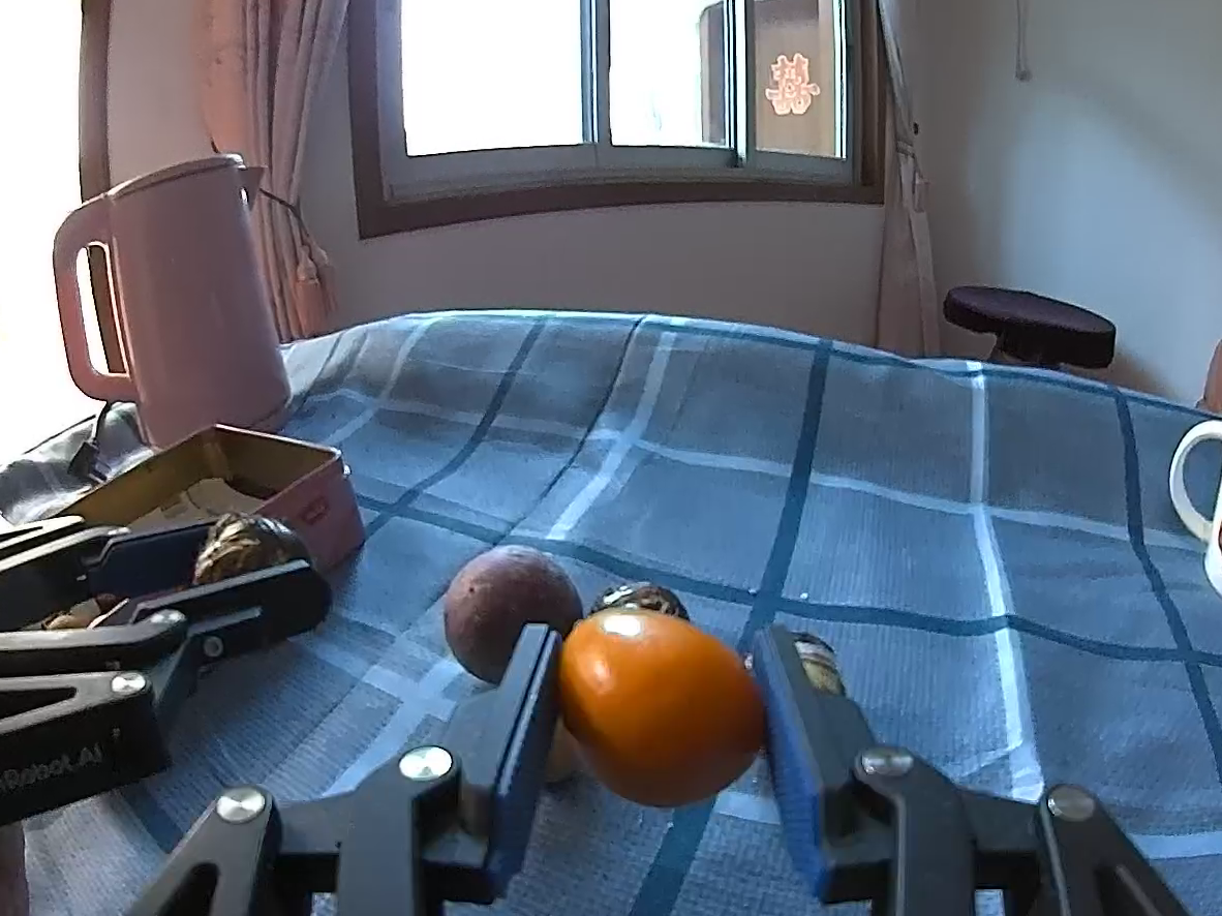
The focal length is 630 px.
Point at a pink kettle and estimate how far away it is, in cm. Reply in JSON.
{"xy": [190, 304], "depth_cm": 36.4}
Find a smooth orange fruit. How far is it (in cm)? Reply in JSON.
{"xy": [661, 705], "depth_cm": 9.6}
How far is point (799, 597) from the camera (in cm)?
26.3
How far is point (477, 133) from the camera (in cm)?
124.3
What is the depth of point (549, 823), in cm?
16.7
